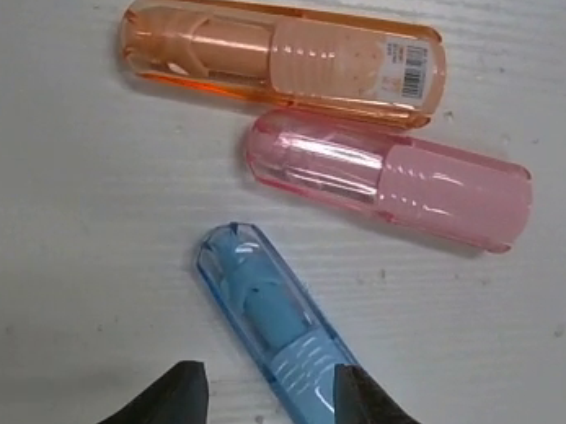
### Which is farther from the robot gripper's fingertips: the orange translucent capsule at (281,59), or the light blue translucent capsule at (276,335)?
The orange translucent capsule.

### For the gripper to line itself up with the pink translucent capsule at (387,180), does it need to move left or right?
Right.

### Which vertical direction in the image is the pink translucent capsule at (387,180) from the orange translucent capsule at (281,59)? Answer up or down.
Down.

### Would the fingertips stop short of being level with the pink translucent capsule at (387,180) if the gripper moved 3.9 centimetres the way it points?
Yes.

